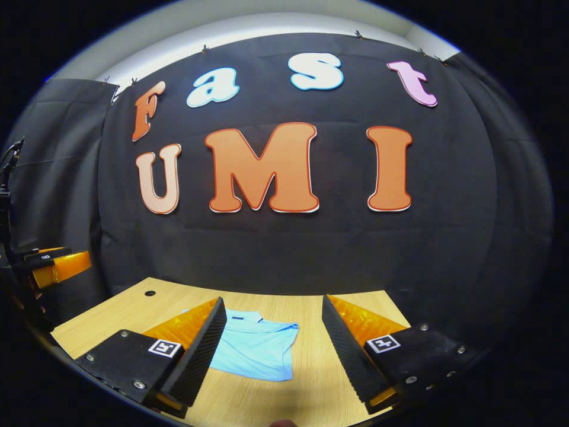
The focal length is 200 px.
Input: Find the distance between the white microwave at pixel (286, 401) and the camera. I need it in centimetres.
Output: I can't find the white microwave in this picture.
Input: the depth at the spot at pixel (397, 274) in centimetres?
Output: The estimated depth of the spot at pixel (397, 274) from the camera is 57.5 cm.
